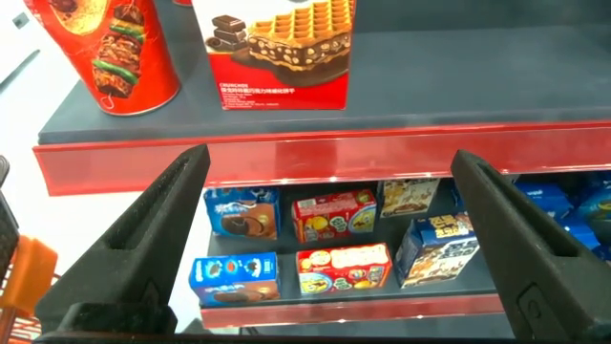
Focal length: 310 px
Q: which of the orange box at pixel (338, 268) and the can at pixel (107, 33) does the camera see from farther away
A: The orange box.
Q: distance camera the wafer box at pixel (279, 42)
A: 19.0 cm.
Q: Taking depth into account, what's the distance between the can at pixel (107, 33) and the orange box at pixel (338, 268)?
A: 39.4 cm.
Q: Can u tell how long the orange box at pixel (338, 268) is
A: 14.1 cm.
